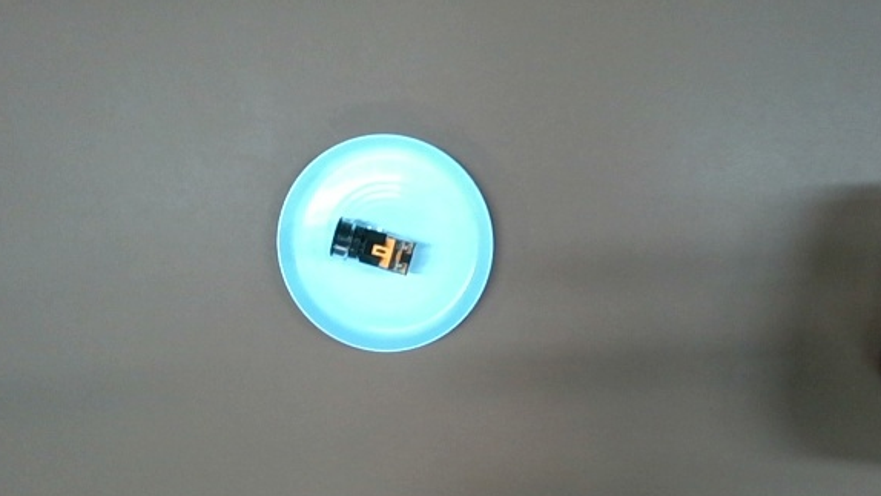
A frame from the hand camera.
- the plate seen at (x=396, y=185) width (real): 18.4cm
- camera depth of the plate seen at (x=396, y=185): 51.2cm
